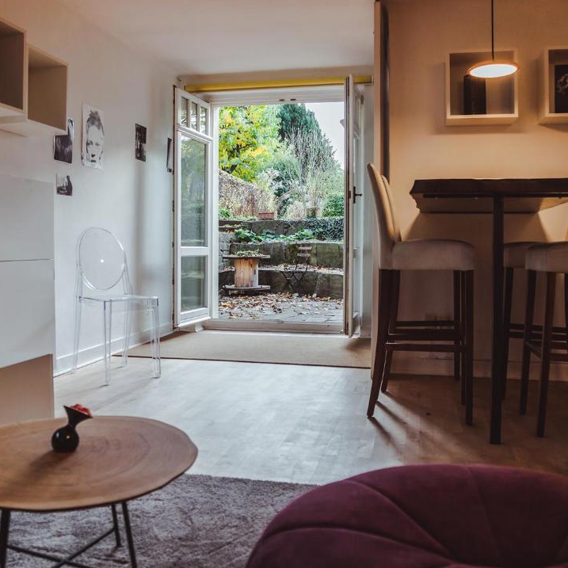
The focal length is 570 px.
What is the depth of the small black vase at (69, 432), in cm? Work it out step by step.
Opposite edges: (81, 404), (57, 453)
True size ≈ 11.1 cm
Apparent size = sqrt((81 - 57)^2 + (453 - 404)^2) = 55 px
Depth = focal length * true size / apparent size = 570 * 11.1 / 55 = 115.0 cm
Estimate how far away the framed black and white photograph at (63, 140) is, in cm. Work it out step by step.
Opposite edges: (68, 118), (64, 163)
True size ≈ 28.3 cm
Apparent size = sqrt((68 - 64)^2 + (163 - 118)^2) = 45 px
Depth = focal length * true size / apparent size = 570 * 28.3 / 45 = 358.5 cm
